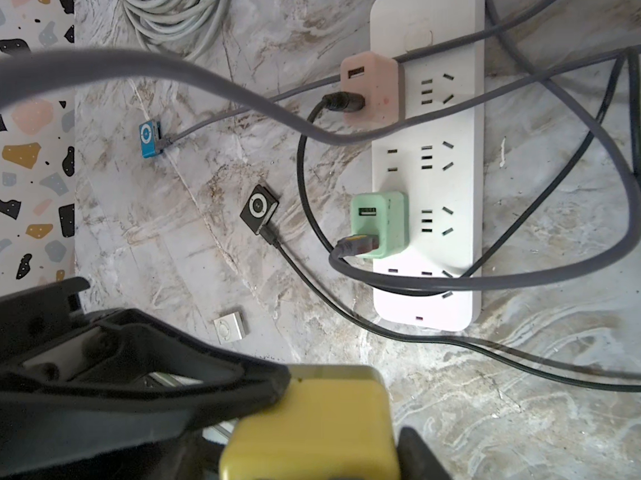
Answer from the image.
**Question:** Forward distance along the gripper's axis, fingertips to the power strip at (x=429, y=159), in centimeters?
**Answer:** 19.7 centimeters.

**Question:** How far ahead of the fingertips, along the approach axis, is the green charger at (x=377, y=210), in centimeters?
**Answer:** 16.3 centimeters more.

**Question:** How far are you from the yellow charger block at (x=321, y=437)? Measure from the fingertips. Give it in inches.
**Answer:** Close to 0.4 inches.

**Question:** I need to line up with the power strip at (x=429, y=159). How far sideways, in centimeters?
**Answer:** Something like 9.1 centimeters right.

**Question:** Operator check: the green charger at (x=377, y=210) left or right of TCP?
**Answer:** Right!

